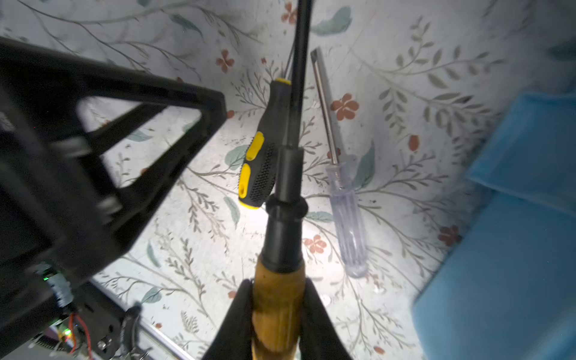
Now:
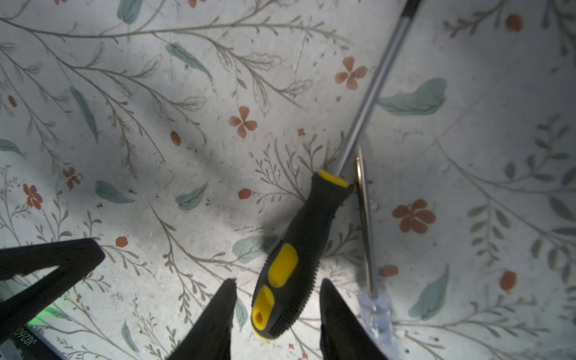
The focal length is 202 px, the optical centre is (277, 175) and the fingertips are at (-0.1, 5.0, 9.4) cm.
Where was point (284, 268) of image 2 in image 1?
[256, 147]
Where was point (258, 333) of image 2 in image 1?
[242, 201]
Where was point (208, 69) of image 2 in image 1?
[199, 28]
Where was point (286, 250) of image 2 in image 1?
[256, 136]
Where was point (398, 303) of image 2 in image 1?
[344, 177]
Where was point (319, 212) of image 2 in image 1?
[276, 106]
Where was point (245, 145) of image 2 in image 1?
[227, 77]
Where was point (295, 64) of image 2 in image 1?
[255, 14]
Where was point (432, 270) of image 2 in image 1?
[362, 146]
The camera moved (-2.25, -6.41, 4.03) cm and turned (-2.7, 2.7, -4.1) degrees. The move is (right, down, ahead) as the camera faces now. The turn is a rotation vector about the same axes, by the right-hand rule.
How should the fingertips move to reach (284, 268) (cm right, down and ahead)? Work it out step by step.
Match in image 1: (256, 147)
Lens distortion: small
With the camera's turn undone = (256, 147) rotated by (2.7, -2.7, 4.1) degrees = (249, 135)
Parallax in y = 135 − 268 = -133 px
Pixels from centre = 135 − 175 = -40 px
Depth = (focal length × move down − pixels from centre × move ahead) / parallax = (202 × (-6.41) − (-40) × 4.03) / (-133) = (-1294.82 − (-161.2)) / (-133) = -1133.62 / (-133) = 8.5 cm
Right of the camera ≈ 0.3 cm
Down from the camera ≈ 3.7 cm
Offset = (right, down, depth) − fingertips = (0.3, 3.7, 8.5) − (-0.1, 5.0, 9.4) = (0.4, -1.3, -0.9) cm
Would closing now pinch that exact spot? maybe
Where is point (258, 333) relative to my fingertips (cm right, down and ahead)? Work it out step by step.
Match in image 1: (242, 201)
Lens distortion: small
With the camera's turn undone = (242, 201) rotated by (2.7, -2.7, 4.1) degrees = (231, 189)
Parallax in y = 189 − 333 = -144 px
Pixels from centre = 189 − 175 = 14 px
Depth = (focal length × move down − pixels from centre × move ahead) / parallax = (202 × (-6.41) − 14 × 4.03) / (-144) = (-1294.82 − 56.42) / (-144) = -1351.24 / (-144) = 9.4 cm
Right of the camera ≈ -0.9 cm
Down from the camera ≈ 6.9 cm
Offset = (right, down, depth) − fingertips = (-0.9, 6.9, 9.4) − (-0.1, 5.0, 9.4) = (-0.8, 1.9, 0.0) cm
Would closing now pinch that exact spot? maybe
